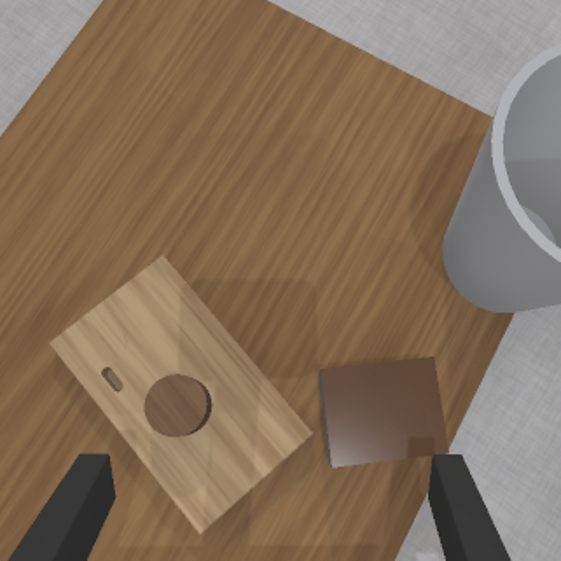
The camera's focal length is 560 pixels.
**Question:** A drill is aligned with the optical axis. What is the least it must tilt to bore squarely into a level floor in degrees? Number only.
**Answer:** 14

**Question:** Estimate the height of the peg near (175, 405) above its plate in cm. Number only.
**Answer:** 1.3

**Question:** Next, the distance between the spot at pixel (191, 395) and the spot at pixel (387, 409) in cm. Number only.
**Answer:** 6.8

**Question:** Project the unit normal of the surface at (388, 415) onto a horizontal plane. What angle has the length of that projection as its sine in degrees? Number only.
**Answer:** 0

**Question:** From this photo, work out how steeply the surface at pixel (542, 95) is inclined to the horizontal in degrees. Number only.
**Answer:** 83

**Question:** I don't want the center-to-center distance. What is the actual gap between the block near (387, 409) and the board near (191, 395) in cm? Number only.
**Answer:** 0.4

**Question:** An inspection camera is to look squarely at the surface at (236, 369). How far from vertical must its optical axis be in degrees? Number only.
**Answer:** 0

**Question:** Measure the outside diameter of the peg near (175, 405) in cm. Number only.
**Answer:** 2.1

